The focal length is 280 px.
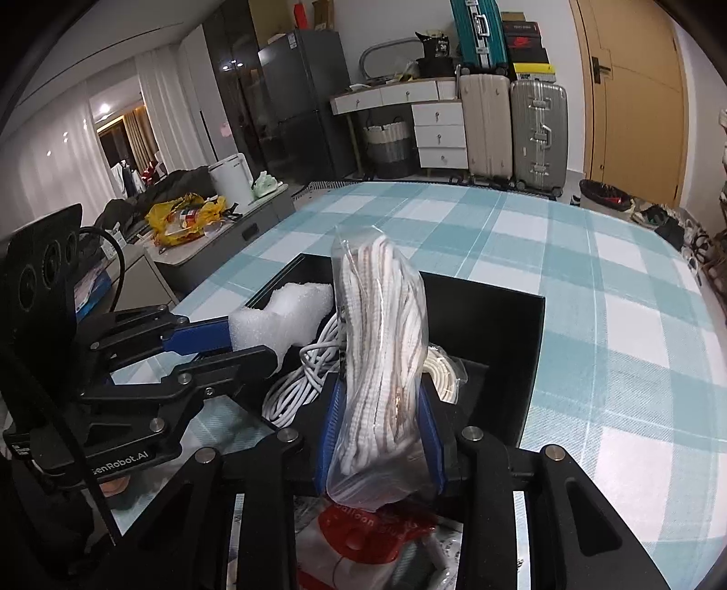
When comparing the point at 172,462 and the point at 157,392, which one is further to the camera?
the point at 172,462

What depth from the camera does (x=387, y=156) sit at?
5.881ft

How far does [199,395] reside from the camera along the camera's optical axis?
0.104 m

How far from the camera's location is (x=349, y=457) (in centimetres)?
10.1

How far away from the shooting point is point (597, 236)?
0.946 feet

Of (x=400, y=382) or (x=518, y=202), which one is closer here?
(x=400, y=382)

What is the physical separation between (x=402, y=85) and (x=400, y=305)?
1921 mm

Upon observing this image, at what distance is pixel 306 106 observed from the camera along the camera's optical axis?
1715 millimetres

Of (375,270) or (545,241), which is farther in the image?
(545,241)

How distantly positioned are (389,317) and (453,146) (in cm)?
185.2

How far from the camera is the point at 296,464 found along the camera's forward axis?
0.069 meters

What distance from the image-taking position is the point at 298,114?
5.893 ft

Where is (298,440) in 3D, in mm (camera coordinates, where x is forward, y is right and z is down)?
(76, -24, 38)

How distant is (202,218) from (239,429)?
0.895 metres

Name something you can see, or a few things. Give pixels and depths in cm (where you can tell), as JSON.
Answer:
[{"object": "white cable coil", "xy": [296, 390]}, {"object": "black box", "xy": [523, 363]}, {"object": "yellow bag", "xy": [186, 218], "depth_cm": 82.3}]

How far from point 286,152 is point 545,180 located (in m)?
2.162

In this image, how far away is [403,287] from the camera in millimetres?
133

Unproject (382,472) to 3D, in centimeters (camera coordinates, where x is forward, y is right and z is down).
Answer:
(10.2, 0.2, 6.5)
